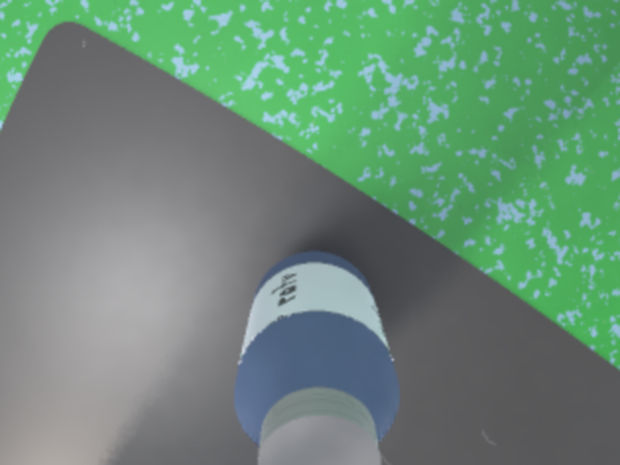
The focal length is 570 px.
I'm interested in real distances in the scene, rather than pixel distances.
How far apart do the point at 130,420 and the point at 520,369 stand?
0.176 meters

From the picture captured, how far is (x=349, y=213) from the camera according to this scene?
21.9 centimetres

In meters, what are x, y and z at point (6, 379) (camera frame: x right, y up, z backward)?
(-0.142, -0.066, -0.236)

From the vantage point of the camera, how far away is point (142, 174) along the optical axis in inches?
8.42

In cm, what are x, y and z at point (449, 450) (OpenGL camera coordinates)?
(6.5, -10.0, -24.7)

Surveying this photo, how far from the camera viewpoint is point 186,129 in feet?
0.688

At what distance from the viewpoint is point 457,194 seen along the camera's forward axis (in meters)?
0.218

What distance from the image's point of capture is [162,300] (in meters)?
0.227

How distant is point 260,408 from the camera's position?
0.145 meters

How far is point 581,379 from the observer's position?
9.39 inches

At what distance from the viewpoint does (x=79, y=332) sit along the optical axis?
0.755 ft
